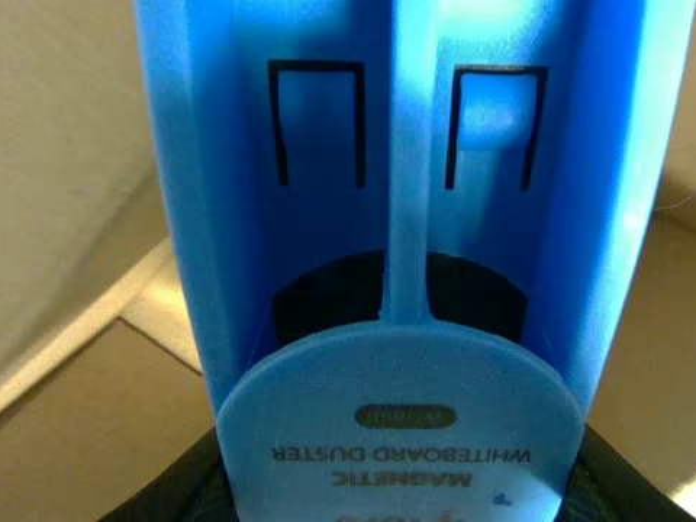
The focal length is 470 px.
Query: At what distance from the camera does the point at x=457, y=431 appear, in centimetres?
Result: 6.3 cm
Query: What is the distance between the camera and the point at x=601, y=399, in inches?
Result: 5.1 in
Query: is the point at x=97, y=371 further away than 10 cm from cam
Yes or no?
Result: Yes
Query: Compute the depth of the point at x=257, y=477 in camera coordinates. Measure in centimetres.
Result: 6.7 cm
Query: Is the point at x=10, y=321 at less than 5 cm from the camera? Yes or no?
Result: No
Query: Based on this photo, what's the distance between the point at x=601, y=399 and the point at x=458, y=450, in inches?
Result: 3.5 in
